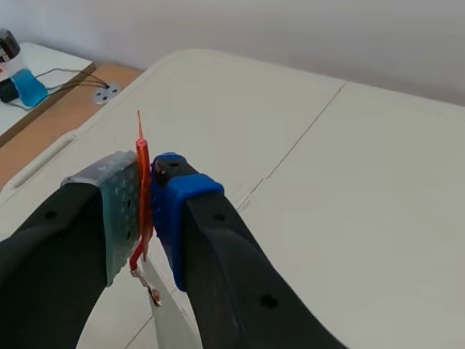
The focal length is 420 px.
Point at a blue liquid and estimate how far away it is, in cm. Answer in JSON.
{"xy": [33, 92], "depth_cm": 105.2}
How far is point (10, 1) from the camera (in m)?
1.266
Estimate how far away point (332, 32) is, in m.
0.617
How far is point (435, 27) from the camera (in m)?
0.514
